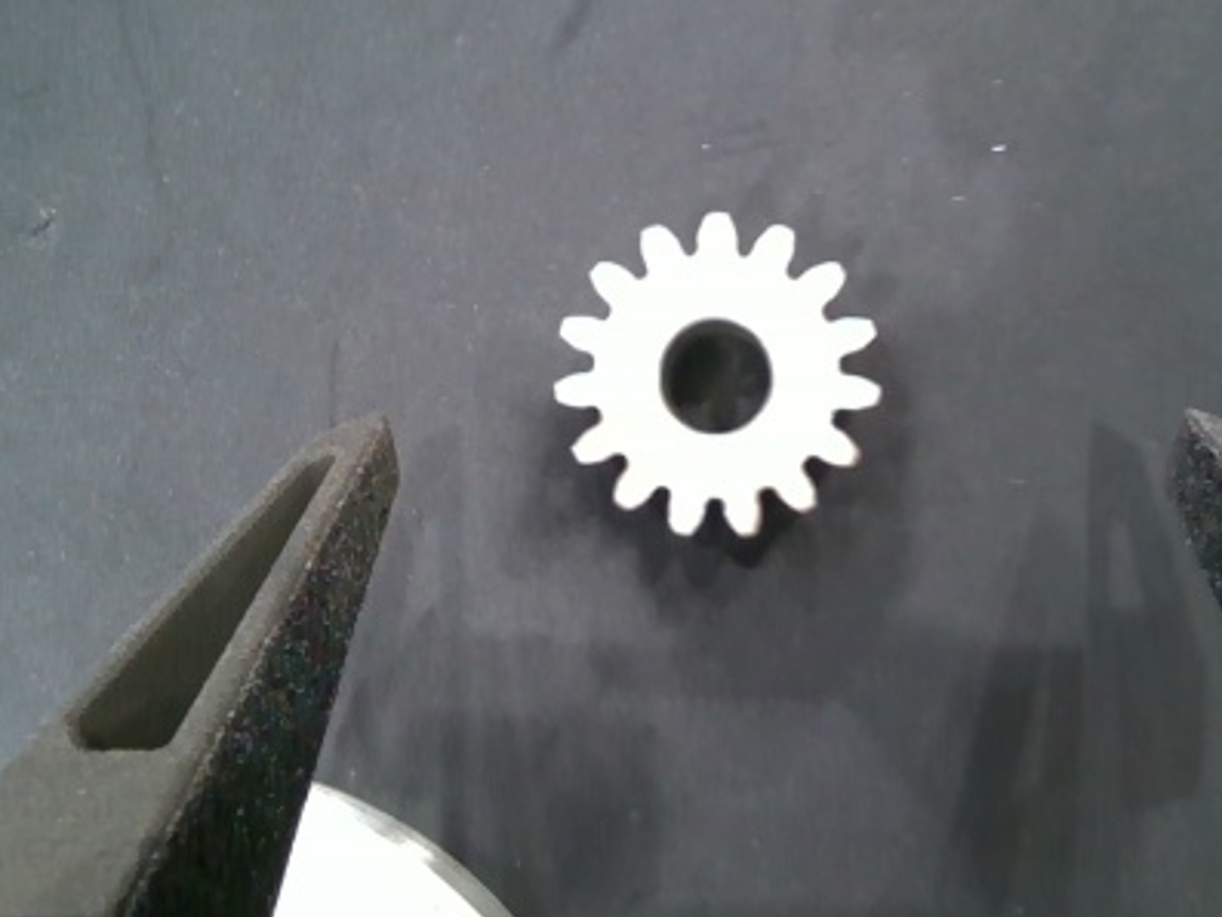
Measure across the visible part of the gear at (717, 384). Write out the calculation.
True size ~ 3.7 cm
Edge pixels: (717, 213), (717, 500)
Size in pixels = 500 - 213 = 287 px
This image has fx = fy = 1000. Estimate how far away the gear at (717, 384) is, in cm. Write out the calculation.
Depth = focal length * true size / size in pixels = 1000 * 3.7 / 287 = 12.9 cm
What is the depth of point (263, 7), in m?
0.15
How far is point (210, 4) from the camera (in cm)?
15.6
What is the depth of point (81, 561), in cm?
16.3
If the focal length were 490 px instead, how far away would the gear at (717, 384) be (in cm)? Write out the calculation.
Depth = focal length * true size / size in pixels = 490 * 3.7 / 287 = 6.3 cm
